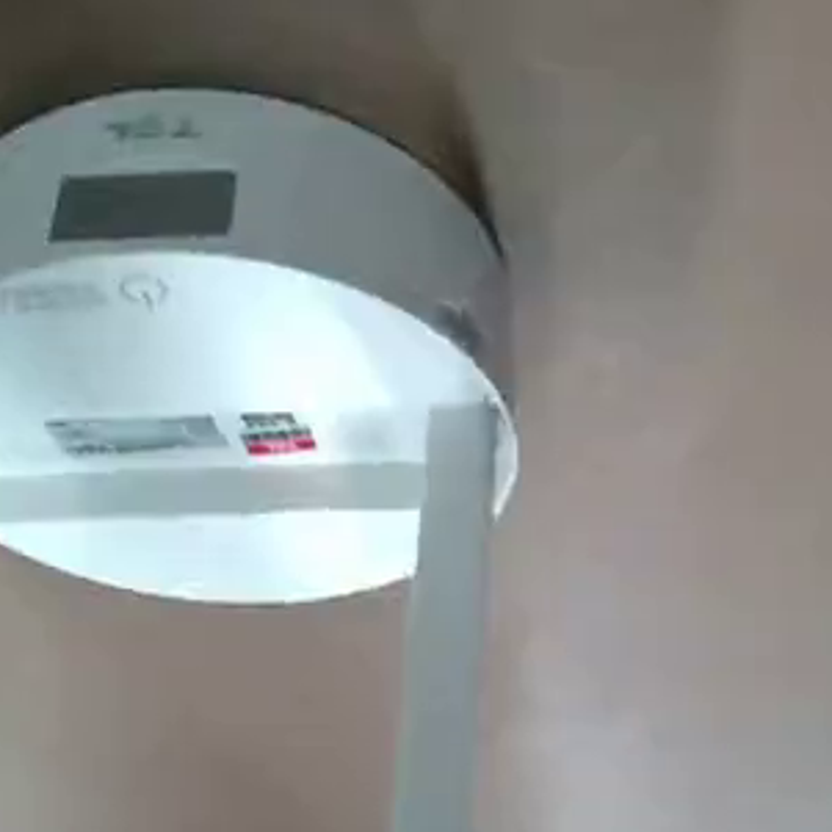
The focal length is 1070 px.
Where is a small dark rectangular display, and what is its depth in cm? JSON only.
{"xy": [131, 205], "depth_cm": 16.2}
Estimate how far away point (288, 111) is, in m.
0.176
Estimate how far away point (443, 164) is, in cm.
18.9
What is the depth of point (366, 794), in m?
0.527
